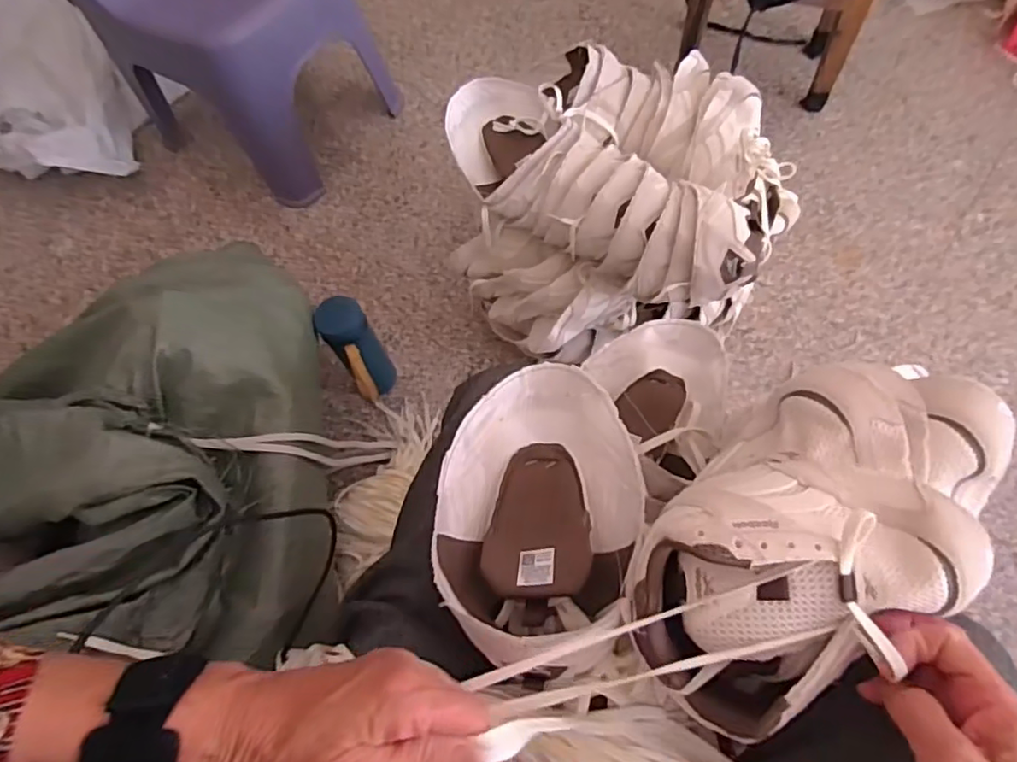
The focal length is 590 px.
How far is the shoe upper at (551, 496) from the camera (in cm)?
42.8
